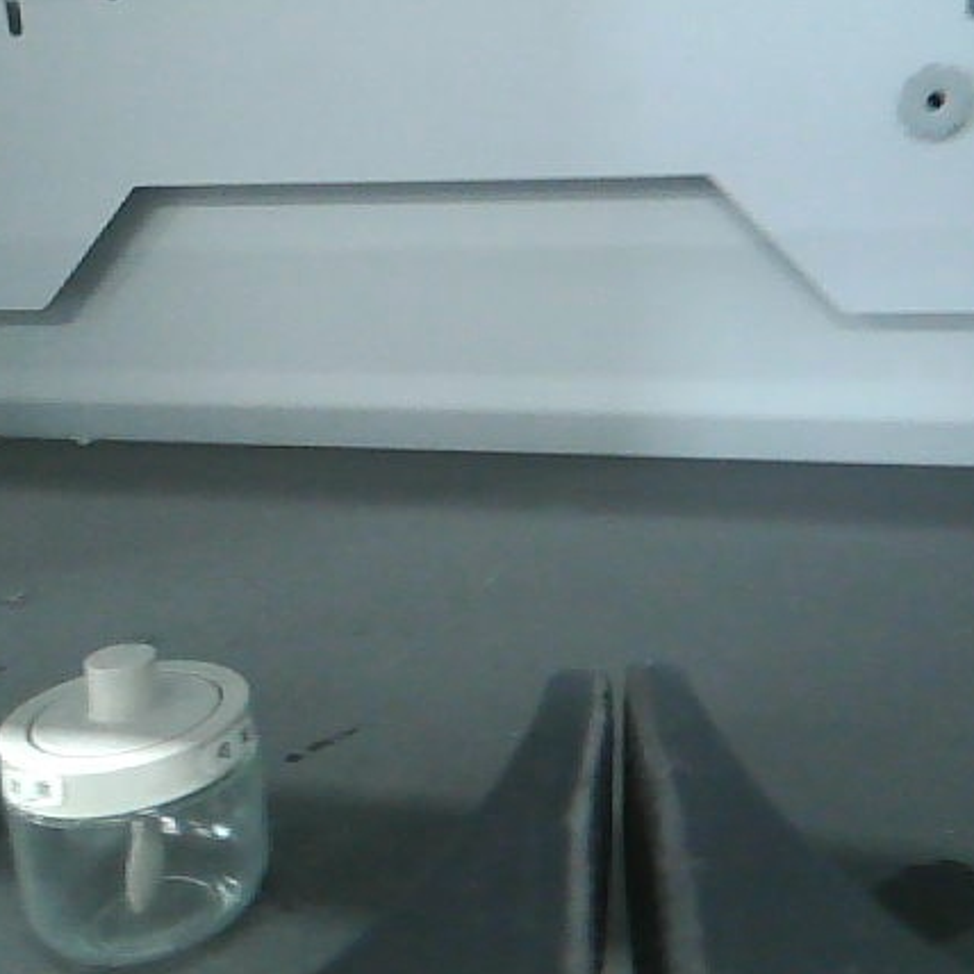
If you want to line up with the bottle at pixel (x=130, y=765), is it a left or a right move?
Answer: left
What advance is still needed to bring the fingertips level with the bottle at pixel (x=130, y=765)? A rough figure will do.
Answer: 20 centimetres
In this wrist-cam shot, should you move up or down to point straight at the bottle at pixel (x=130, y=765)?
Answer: down
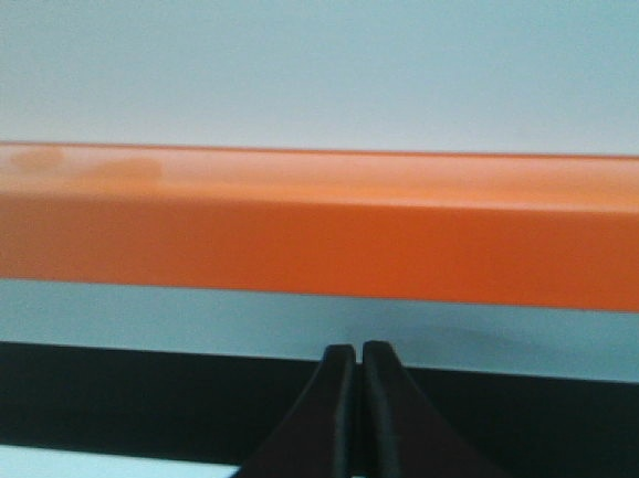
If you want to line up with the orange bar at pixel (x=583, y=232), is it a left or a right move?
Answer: right
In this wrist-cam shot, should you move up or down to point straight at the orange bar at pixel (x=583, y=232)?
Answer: up
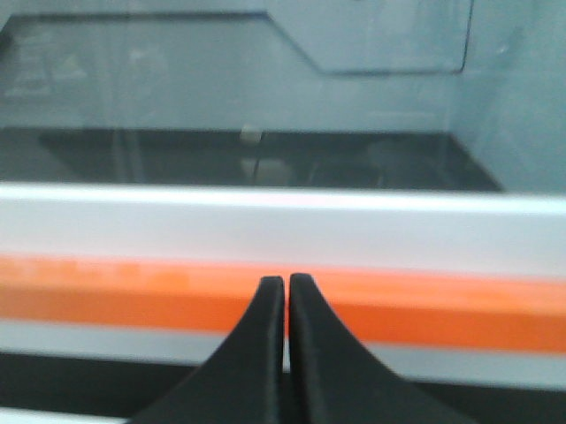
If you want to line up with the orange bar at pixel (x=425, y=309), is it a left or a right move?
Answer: right
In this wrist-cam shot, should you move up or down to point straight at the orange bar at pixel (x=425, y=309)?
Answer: down
